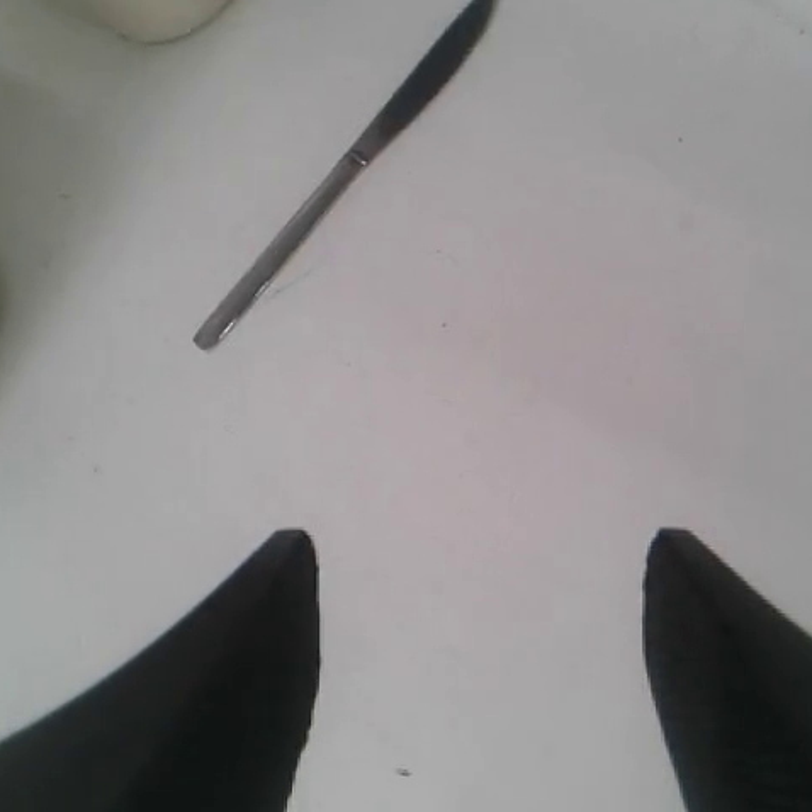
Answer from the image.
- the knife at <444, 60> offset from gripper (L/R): 13mm left
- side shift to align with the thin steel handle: 89mm left
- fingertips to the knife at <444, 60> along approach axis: 312mm
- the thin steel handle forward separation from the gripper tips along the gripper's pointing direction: 275mm
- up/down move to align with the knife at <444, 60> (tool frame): 68mm up
